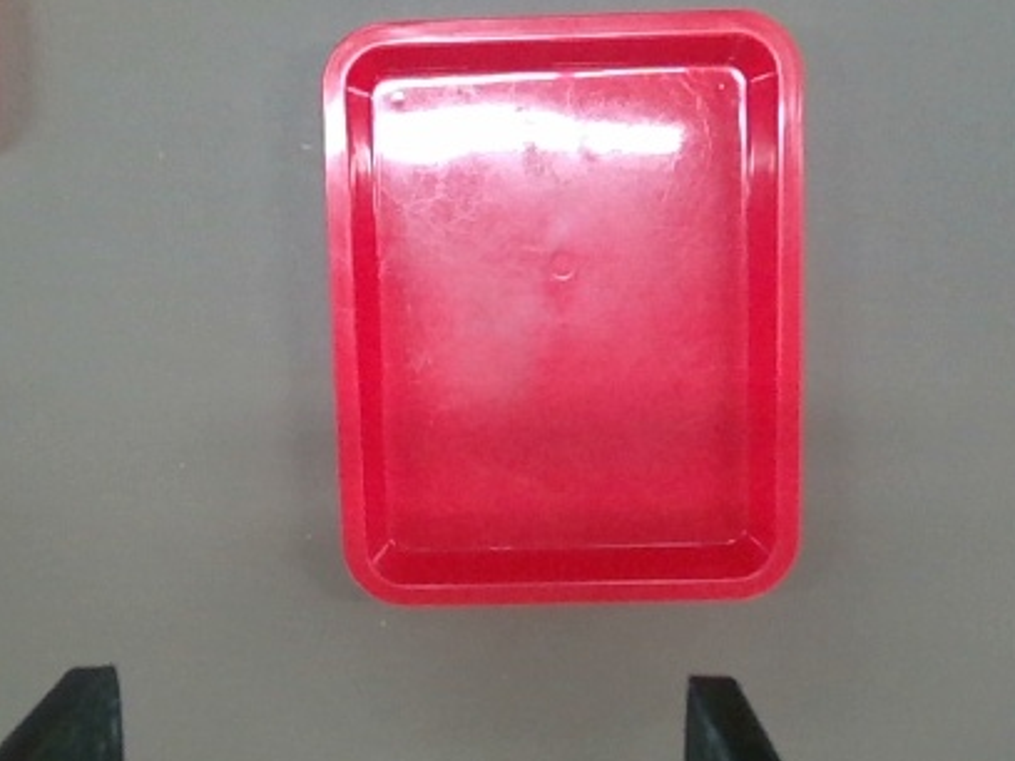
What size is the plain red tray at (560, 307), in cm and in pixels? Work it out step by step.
Actual size ≈ 33.0 cm
Edge pixels: (561, 18), (571, 600)
Size in pixels = sqrt((571 - 561)^2 + (600 - 18)^2) = 582 px
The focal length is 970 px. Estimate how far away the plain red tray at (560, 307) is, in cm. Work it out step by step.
Distance = focal length * actual size / size in pixels = 970 * 33.0 / 582 = 55.0 cm
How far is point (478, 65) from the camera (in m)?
0.548
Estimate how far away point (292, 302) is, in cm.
57.5
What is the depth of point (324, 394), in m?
0.581
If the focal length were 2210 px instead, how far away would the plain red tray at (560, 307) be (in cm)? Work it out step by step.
Distance = focal length * actual size / size in pixels = 2210 * 33.0 / 582 = 125.3 cm
